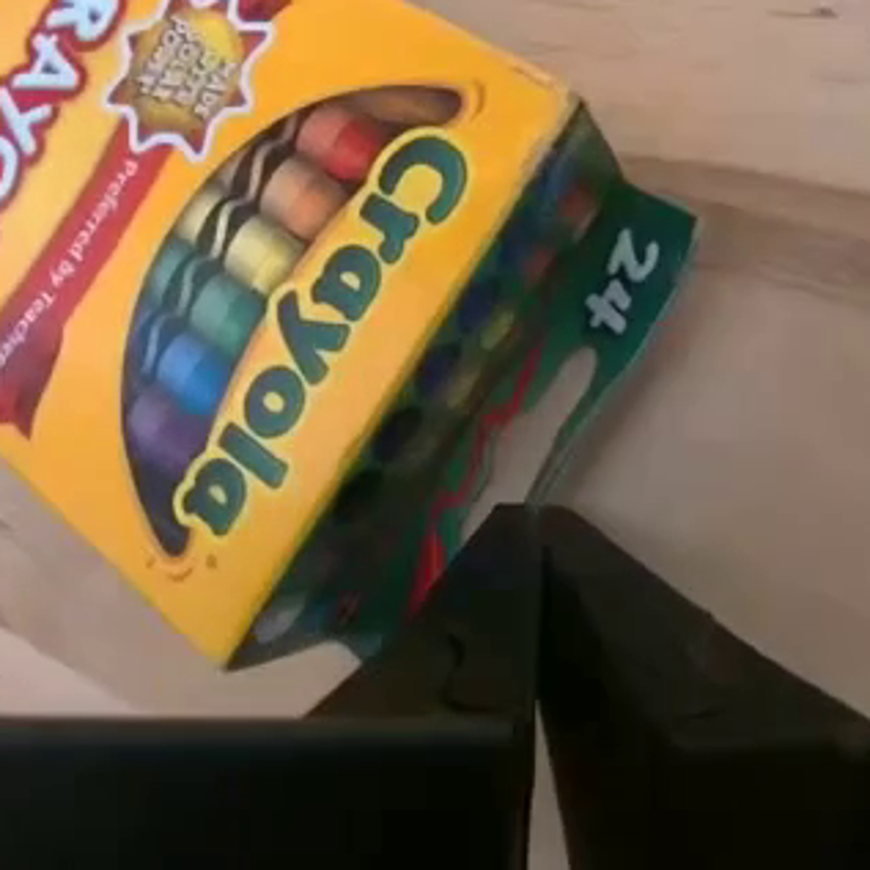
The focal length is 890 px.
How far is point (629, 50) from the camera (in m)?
0.115
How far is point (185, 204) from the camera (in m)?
0.101
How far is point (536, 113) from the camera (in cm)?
9.1
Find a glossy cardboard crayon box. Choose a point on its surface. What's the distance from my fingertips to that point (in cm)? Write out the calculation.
Where the fingertips would meet: at (547, 537), depth ≈ 10.9 cm
Glossy cardboard crayon box: at (234, 231), depth ≈ 9.8 cm
Forward = object depth − fingertip depth = 9.8 − 10.9 = -1.1 cm
Right of the fingertips ≈ -3.6 cm
Down from the fingertips ≈ -3.6 cm
Distance = √(forward² + right² + down²) = √((-1.1)² + (-3.6)² + (-3.6)²) = 5.2 cm
